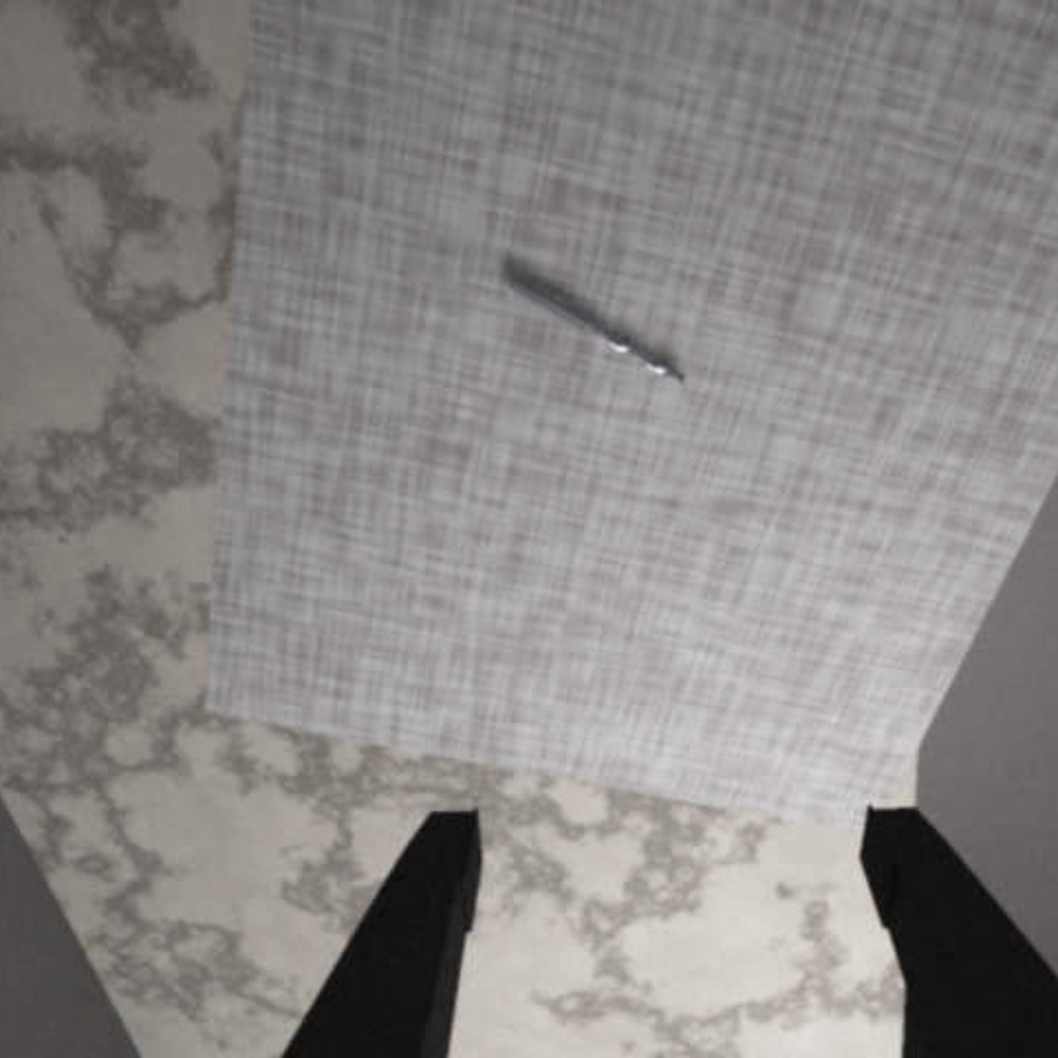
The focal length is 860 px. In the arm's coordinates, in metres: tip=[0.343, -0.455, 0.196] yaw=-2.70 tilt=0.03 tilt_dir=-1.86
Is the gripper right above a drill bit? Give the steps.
Drill bit: pixel (589, 325)
Going straight down, the gripper lands at: (618, 385)
Error right in the picture ≈ -0.013 m
Error up in the picture ≈ 0.029 m
Picture right, in the arm's axes = (cos(yaw), sin(yaw)) = (cos(-2.70), sin(-2.70)) = (-0.904, -0.427)
Picture up, in the arm's axes = (-sin(yaw), cos(yaw)) = (0.427, -0.904)
Move = error right × picture right + error up × picture up = -0.013 × (-0.904, -0.427) + 0.029 × (0.427, -0.904) = (0.024, -0.021) m
Target = tip + move = (0.343, -0.455) + (0.024, -0.021) = (0.367, -0.476) m
Length of the move = √(0.024² + (-0.021)²) = 0.032 m
Lined up (within 0.02 m)? 0.032 ≥ 0.02, so no
